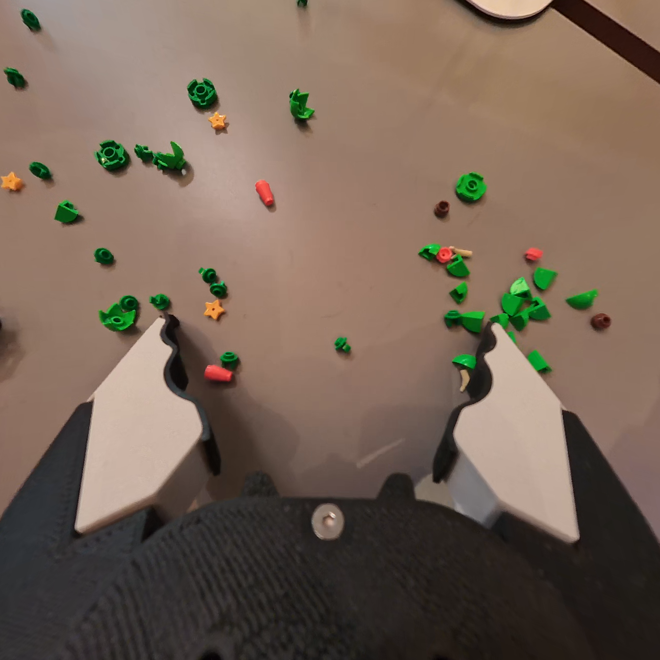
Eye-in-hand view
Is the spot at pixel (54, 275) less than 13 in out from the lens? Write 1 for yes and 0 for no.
1

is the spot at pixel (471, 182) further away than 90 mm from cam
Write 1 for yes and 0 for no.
1

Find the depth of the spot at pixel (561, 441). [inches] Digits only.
2.7

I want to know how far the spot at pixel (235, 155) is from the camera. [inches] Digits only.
6.2

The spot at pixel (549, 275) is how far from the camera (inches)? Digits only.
5.6

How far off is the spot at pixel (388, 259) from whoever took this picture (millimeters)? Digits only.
148

